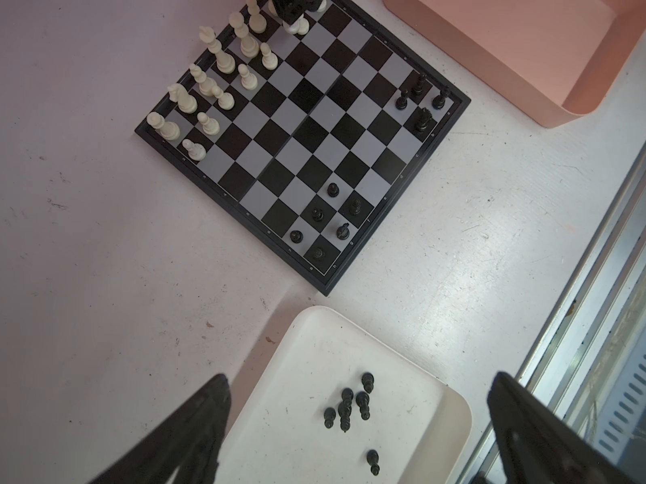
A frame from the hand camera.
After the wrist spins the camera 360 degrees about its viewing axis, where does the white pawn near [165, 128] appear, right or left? Left
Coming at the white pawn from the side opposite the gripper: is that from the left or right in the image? Left
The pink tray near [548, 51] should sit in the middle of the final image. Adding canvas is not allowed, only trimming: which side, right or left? Left
